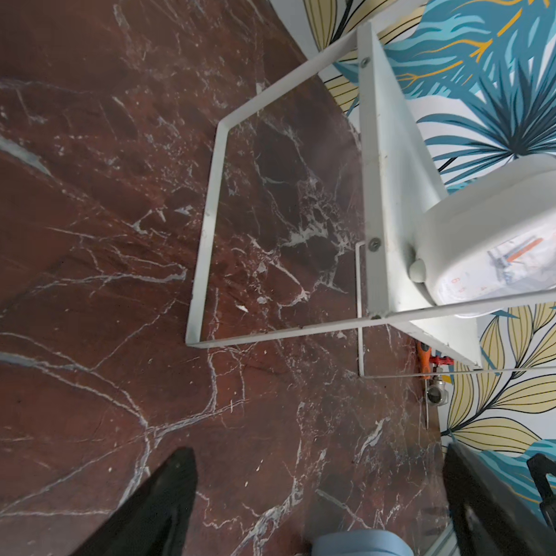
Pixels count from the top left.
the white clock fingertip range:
129 mm
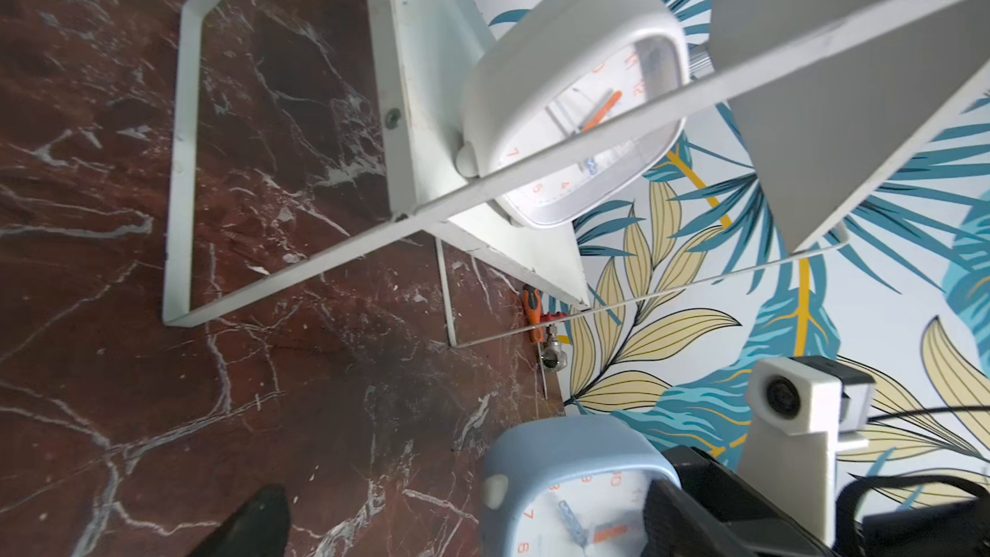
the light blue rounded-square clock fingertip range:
86 mm
